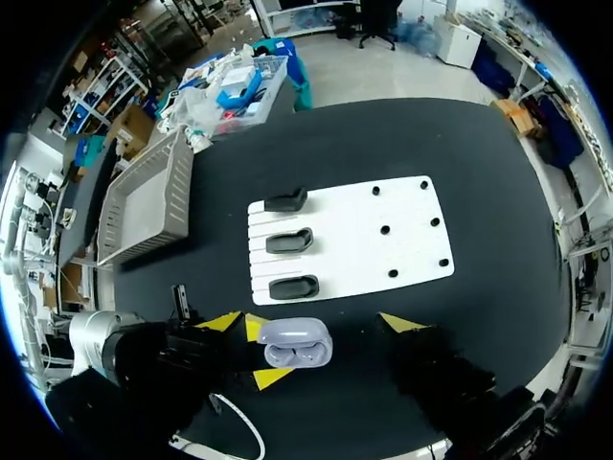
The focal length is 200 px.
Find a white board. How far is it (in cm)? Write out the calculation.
Location: (351, 258)
Edges: (339, 187), (355, 294)
Apparent size = √((355 − 339)² + (294 − 187)²) = 108 px
Actual size ≈ 15.8 cm
Distance from the camera = focal length × actual size / apparent size = 200 × 15.8 / 108 = 29.3 cm
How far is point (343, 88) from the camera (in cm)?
133.6
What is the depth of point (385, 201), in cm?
28.0
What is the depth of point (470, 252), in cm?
24.7
